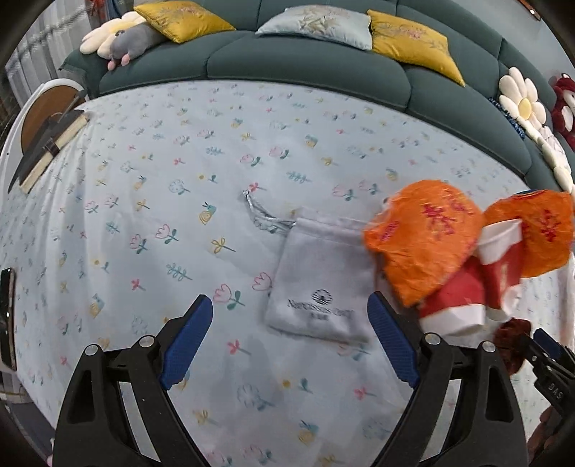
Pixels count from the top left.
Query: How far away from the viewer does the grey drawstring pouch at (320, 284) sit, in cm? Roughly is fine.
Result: 16 centimetres
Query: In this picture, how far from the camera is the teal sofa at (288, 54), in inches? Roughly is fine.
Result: 21 inches
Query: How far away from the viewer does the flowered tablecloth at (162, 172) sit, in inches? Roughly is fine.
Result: 8 inches
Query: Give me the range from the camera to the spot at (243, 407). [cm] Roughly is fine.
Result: 12 centimetres
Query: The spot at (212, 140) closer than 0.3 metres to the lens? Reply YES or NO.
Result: YES
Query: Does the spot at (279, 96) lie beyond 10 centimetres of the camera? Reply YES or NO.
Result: YES
